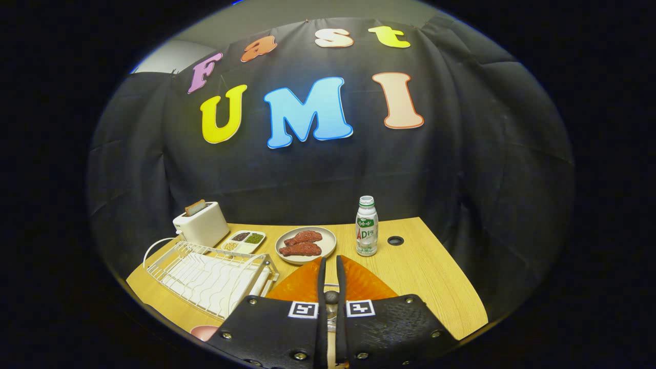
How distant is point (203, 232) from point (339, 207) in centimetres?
55.9

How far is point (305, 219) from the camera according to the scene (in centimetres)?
71.0

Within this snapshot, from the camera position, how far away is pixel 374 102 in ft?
1.792

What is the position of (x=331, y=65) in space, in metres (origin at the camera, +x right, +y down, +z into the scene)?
(-0.005, -0.604, 0.514)

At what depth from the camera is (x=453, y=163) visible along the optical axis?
1.913ft

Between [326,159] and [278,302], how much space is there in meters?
0.600

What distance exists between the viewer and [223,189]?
2.260 feet

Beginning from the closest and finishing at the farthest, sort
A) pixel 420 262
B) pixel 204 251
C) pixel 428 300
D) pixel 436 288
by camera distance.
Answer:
pixel 428 300
pixel 436 288
pixel 420 262
pixel 204 251

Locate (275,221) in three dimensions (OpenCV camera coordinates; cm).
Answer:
(-26.2, 15.7, 72.3)

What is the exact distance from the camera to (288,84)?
1.812ft

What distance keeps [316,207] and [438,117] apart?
2.243ft

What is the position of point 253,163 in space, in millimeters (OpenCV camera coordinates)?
(-343, -135, 658)

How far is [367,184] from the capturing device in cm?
63.9

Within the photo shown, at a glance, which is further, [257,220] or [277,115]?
[257,220]

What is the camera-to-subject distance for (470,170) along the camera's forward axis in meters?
0.529

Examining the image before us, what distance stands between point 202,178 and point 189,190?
0.480 feet

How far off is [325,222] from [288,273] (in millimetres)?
336

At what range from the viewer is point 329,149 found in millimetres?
617

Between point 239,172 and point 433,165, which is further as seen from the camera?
point 239,172

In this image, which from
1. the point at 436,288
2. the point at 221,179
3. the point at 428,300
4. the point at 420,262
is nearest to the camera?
the point at 428,300

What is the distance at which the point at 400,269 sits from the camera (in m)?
0.371

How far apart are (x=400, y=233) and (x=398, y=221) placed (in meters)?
0.104
